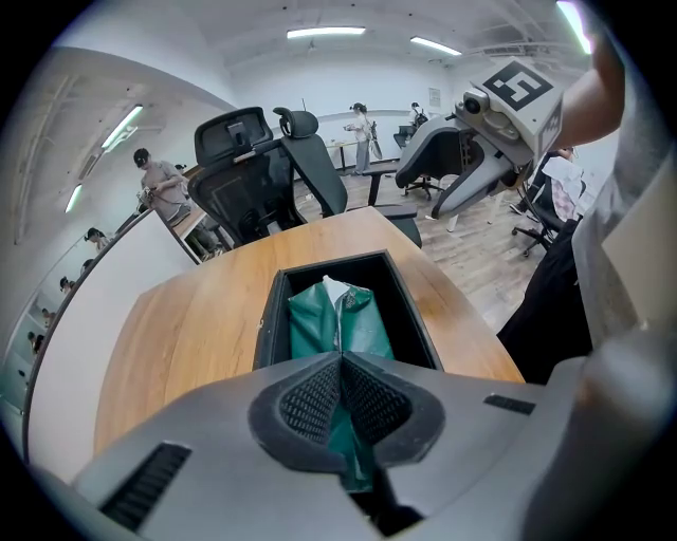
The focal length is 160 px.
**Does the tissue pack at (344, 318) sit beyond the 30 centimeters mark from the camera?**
nope

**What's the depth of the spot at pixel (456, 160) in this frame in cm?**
15.2 centimeters

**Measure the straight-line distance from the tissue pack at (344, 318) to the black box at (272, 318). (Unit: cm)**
6.6 centimeters

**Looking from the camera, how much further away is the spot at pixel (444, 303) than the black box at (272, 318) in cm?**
7.2 centimeters

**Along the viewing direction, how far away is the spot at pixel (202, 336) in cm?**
24.2 centimeters

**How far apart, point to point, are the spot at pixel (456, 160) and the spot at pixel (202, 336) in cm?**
50.4 centimeters

